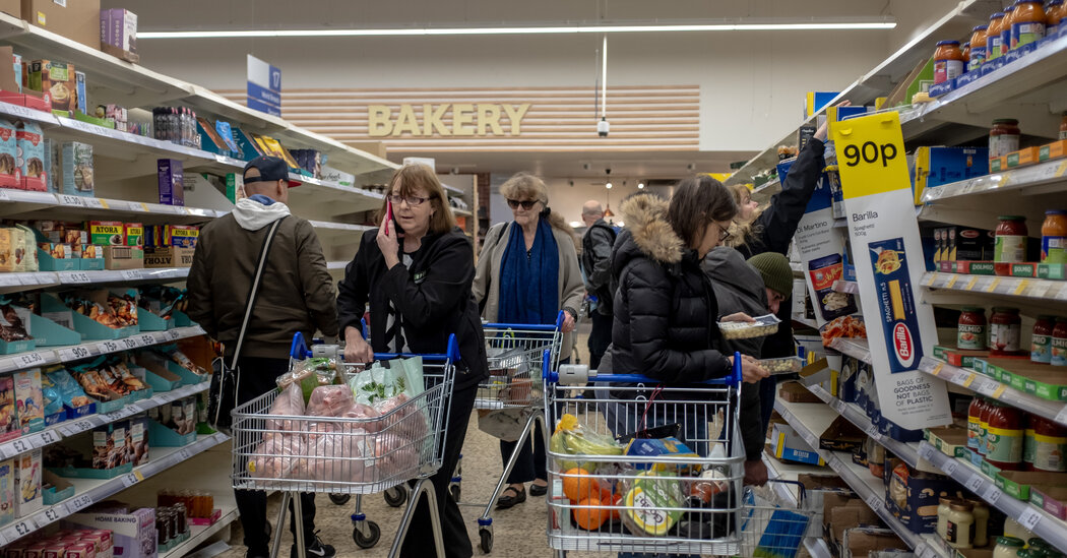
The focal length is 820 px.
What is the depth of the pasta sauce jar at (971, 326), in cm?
271.5
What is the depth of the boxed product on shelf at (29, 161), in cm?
284.8
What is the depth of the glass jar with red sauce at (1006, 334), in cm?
259.6
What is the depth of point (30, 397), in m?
2.850
